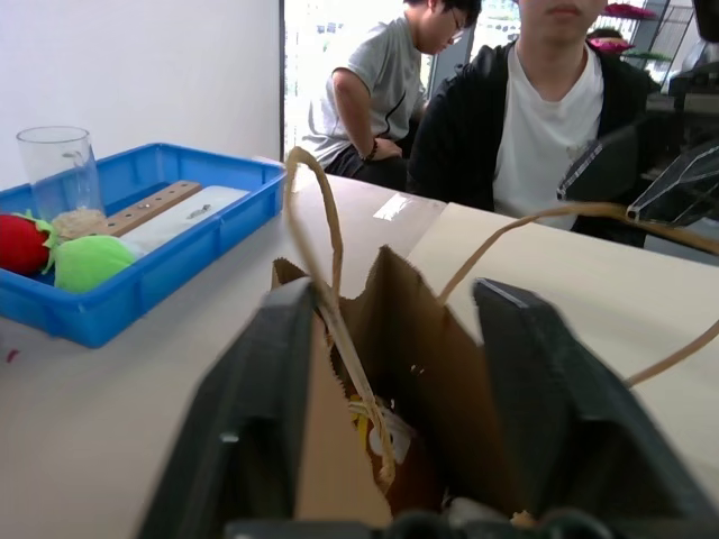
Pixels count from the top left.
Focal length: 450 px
Find the distance between the spot at pixel [330, 83] and the camera. No need to be exact. 1321 mm
Could you figure out which of the spot at pixel [21, 250] and the spot at pixel [469, 118] is farther away? the spot at pixel [469, 118]
distance camera the spot at pixel [246, 219]
No need to be exact. 549 mm
Which is at less depth: the spot at pixel [169, 468] or the spot at pixel [490, 373]? the spot at pixel [169, 468]
Work out how far the spot at pixel [288, 327] is from the camera's viewpoint. No need to be exact. 78 mm
